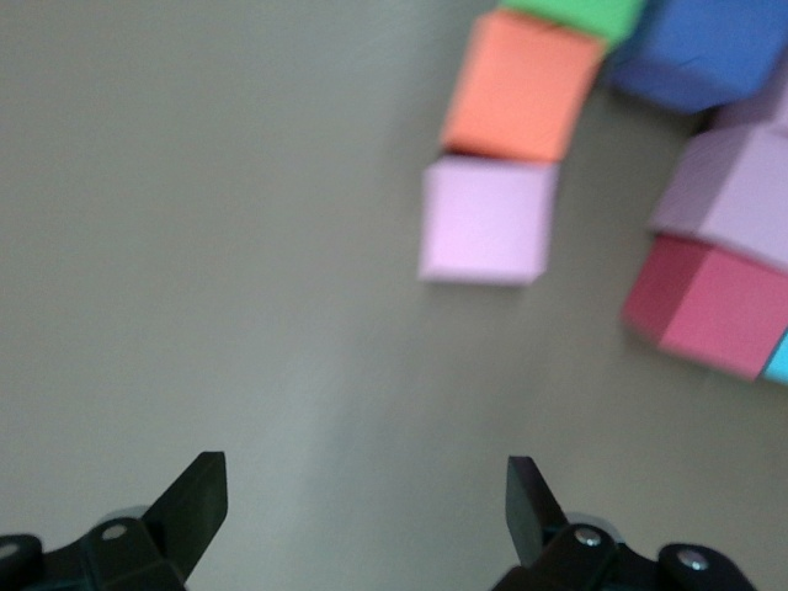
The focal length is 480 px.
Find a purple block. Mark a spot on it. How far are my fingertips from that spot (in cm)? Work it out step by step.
Where the fingertips would meet: at (367, 481), depth ≈ 16.4 cm
Purple block: at (727, 197), depth ≈ 24.8 cm
Ahead = object depth - fingertip depth = 24.8 - 16.4 = 8.4 cm
Right of the fingertips ≈ 18.3 cm
Down from the fingertips ≈ -11.6 cm
Total distance = √(ahead² + right² + down²) = √(8.4² + 18.3² + (-11.6)²) = 23.2 cm
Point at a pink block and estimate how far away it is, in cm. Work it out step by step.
Position in the image: (712, 307)
Edge pixels: (690, 358), (730, 253)
Span in the image = √((730 - 690)² + (358 - 253)²) = 112 px
Real span ≈ 6.1 cm
Distance = focal length × real span / span in the image = 480 × 6.1 / 112 = 26.1 cm
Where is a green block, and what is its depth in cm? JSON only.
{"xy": [608, 19], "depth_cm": 23.4}
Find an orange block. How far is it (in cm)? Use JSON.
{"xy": [530, 70], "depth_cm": 24.1}
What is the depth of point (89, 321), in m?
0.35
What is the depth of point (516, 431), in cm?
34.9
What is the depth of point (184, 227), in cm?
32.7
